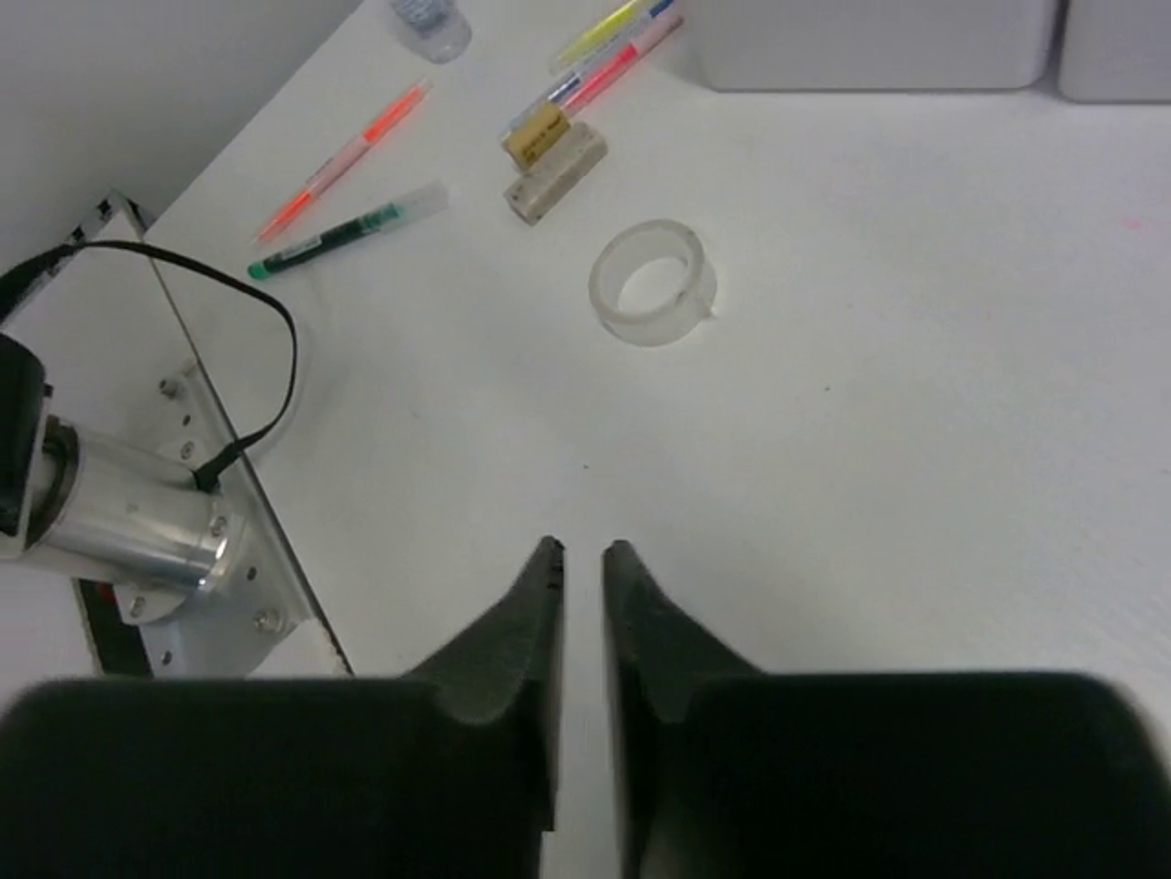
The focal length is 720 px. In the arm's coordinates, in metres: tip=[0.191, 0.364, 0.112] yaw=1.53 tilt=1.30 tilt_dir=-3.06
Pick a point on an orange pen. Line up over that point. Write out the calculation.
Orange pen: at (396, 110)
Going straight down, the gripper lands at: (727, 645)
Gap right in the image ≈ -0.172 m
Gap up in the image ≈ 0.329 m
Image right, in the arm's axes = (cos(yaw), sin(yaw)) = (cos(1.53), sin(1.53)) = (0.041, 0.999)
Image up, in the arm's axes = (-sin(yaw), cos(yaw)) = (-0.999, 0.041)
Move = gap right × image right + gap up × image up = -0.172 × (0.041, 0.999) + 0.329 × (-0.999, 0.041) = (-0.336, -0.158) m
Goal = tip + move = (0.191, 0.364) + (-0.336, -0.158) = (-0.145, 0.206) m
Length of the move = √((-0.336)² + (-0.158)²) = 0.371 m
Already lined up (within 0.02 m)? 0.371 ≥ 0.02, so no
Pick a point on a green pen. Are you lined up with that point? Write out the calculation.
Green pen: at (429, 200)
Going straight down, the gripper lands at: (727, 645)
Gap right in the image ≈ -0.143 m
Gap up in the image ≈ 0.250 m
Image right, in the arm's axes = (cos(yaw), sin(yaw)) = (cos(1.53), sin(1.53)) = (0.041, 0.999)
Image up, in the arm's axes = (-sin(yaw), cos(yaw)) = (-0.999, 0.041)
Move = gap right × image right + gap up × image up = -0.143 × (0.041, 0.999) + 0.250 × (-0.999, 0.041) = (-0.256, -0.133) m
Goal = tip + move = (0.191, 0.364) + (-0.256, -0.133) = (-0.065, 0.231) m
Length of the move = √((-0.256)² + (-0.133)²) = 0.288 m
Lined up (within 0.02 m)? 0.288 ≥ 0.02, so no
